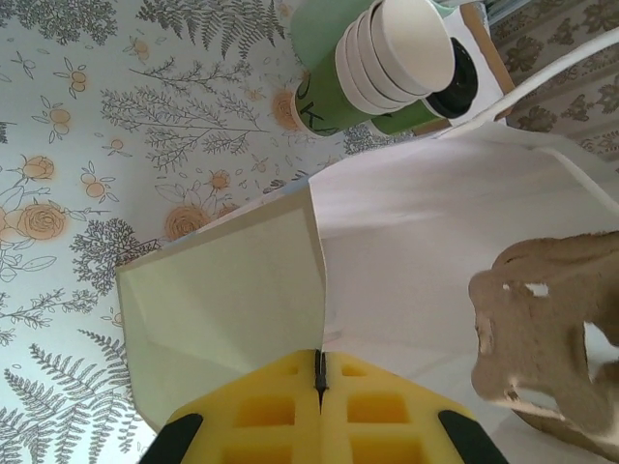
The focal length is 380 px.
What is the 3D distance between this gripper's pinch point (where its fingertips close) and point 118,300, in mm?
254

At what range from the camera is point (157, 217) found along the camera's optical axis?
1.049 feet

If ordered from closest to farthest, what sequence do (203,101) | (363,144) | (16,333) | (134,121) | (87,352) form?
1. (16,333)
2. (87,352)
3. (134,121)
4. (203,101)
5. (363,144)

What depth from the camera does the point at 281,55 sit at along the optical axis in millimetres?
419

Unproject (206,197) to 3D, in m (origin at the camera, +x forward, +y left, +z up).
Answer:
(0.347, 0.098, 0.032)

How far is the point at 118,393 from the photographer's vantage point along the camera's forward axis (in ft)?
0.937

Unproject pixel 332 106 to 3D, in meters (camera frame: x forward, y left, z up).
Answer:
(0.358, -0.018, 0.120)

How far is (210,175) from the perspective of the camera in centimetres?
35.2

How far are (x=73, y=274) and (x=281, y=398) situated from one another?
27.1 centimetres

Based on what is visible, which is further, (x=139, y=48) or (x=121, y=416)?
(x=139, y=48)

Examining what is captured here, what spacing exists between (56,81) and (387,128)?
341 mm

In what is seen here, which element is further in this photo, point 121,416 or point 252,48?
point 252,48

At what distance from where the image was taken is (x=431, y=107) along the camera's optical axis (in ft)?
1.298

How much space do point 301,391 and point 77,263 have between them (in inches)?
10.79

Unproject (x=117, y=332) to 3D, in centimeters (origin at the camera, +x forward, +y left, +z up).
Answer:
(29.1, 15.2, -7.7)

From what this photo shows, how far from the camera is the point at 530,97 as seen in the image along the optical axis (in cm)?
72.5

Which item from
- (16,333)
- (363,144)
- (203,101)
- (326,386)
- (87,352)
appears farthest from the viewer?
(363,144)

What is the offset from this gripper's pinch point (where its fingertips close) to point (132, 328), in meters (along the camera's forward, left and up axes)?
(0.179, 0.133, -0.035)

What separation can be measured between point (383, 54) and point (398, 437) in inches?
11.37

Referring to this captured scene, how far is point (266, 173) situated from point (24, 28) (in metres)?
0.221

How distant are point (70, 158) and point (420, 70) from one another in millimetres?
283

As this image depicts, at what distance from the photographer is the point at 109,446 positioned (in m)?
0.278

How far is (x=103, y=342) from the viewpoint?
0.933ft

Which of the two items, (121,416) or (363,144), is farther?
(363,144)

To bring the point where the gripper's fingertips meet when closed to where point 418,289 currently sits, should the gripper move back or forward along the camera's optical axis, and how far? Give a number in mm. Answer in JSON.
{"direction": "forward", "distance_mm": 189}

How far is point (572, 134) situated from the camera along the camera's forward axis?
0.669m

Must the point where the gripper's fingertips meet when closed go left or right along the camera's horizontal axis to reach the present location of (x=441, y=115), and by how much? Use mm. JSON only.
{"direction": "right", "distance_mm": 136}
